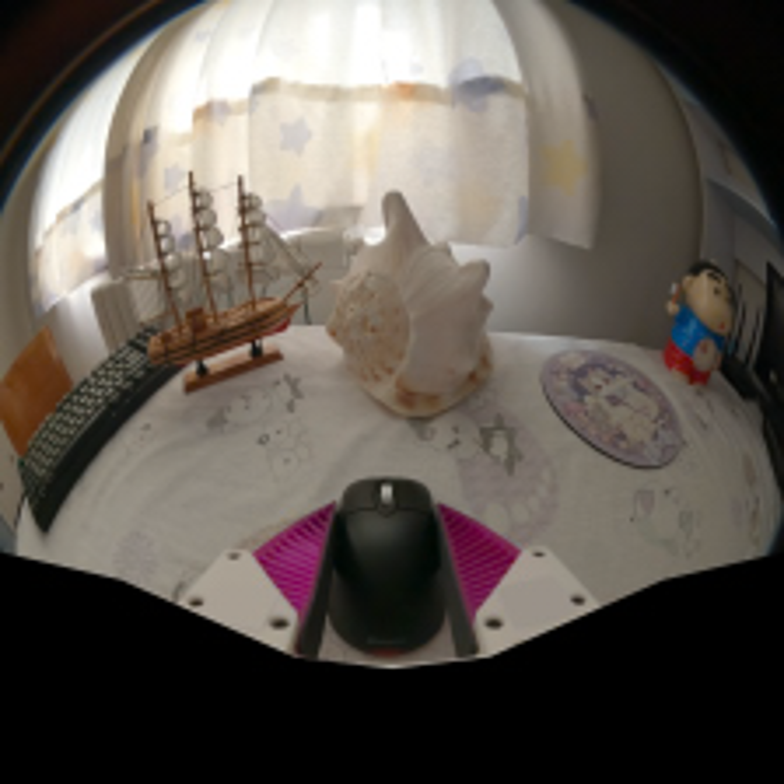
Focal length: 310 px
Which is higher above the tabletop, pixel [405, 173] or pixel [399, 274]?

pixel [405, 173]

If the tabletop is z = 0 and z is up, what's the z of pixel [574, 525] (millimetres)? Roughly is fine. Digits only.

0

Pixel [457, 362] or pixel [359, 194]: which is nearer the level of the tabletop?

pixel [457, 362]

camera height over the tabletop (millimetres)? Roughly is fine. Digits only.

195

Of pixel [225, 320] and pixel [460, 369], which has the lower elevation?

pixel [460, 369]

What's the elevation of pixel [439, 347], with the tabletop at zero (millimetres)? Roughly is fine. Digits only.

63

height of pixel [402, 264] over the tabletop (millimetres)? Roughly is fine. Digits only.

122

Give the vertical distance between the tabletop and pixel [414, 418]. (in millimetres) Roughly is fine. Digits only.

0

